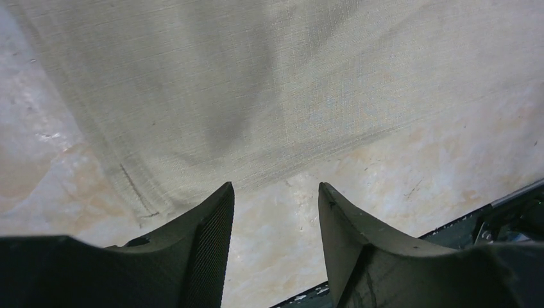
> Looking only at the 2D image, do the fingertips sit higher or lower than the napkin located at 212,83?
lower
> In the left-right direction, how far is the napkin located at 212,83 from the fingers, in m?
0.038 m left
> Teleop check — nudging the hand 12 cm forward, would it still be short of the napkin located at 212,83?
no
